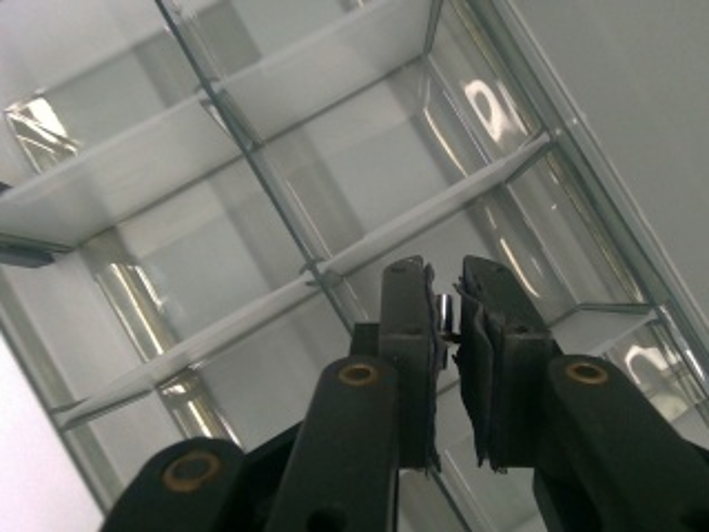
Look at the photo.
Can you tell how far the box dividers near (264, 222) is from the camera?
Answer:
approx. 0.151 m
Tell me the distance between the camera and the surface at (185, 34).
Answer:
approx. 0.155 m
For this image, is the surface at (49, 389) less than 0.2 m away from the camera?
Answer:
yep
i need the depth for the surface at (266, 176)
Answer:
approx. 0.152 m
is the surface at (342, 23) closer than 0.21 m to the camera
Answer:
yep
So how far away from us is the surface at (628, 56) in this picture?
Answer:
approx. 0.143 m
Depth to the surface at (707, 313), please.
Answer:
approx. 0.139 m
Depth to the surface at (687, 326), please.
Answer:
approx. 0.138 m
